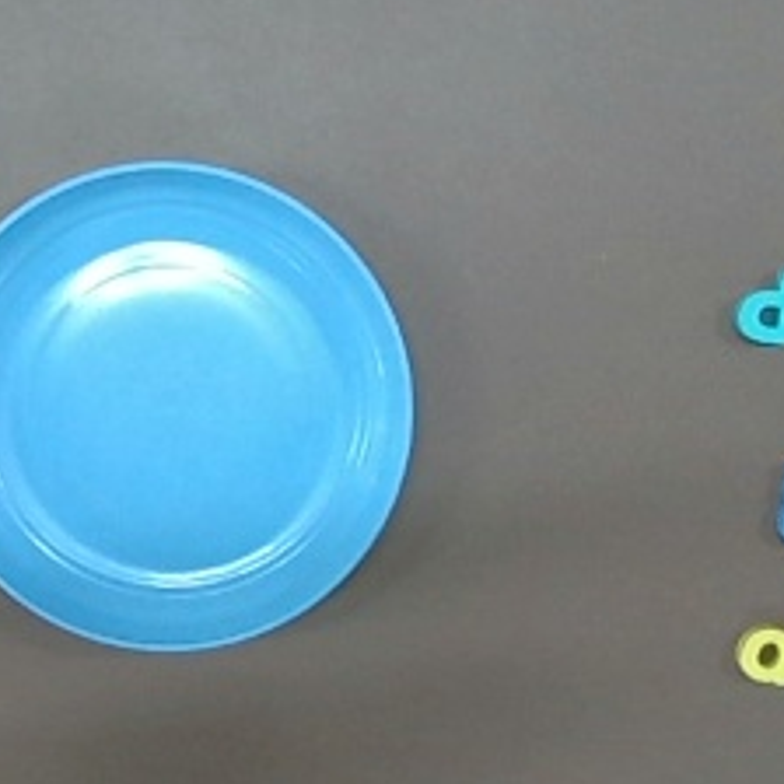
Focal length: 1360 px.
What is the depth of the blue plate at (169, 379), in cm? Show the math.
True size ≈ 19.7 cm
Edge pixels: (166, 162), (166, 649)
Apparent size = 649 − 162 = 487 px
Depth = focal length × true size ÷ apparent size = 1360 × 19.7 ÷ 487 = 55.0 cm
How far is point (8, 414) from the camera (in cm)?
56.0
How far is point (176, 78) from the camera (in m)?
0.55
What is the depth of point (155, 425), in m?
0.56
